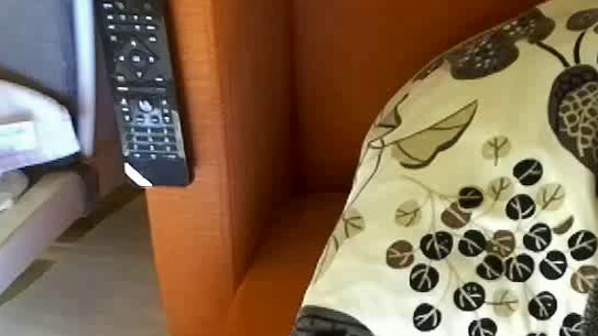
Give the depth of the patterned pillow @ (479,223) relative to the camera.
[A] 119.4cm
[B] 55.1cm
[B] 55.1cm

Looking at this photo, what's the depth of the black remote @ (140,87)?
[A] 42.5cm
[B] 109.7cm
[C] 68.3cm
[C] 68.3cm

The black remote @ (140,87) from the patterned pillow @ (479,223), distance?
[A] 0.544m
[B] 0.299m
[B] 0.299m

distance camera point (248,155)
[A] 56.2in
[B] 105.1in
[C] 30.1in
[C] 30.1in

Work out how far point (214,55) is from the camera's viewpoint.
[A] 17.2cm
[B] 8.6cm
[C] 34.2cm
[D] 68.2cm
[D] 68.2cm

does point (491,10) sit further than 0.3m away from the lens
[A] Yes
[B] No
[A] Yes

